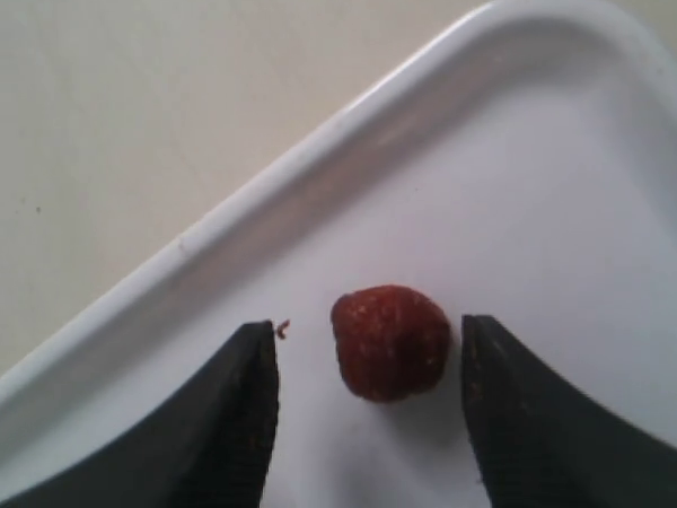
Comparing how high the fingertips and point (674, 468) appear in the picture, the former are higher.
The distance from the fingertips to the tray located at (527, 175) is 0.056 m.
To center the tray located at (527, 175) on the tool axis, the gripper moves 0.038 m to the right and 0.034 m up.
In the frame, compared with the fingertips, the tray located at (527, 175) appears higher.
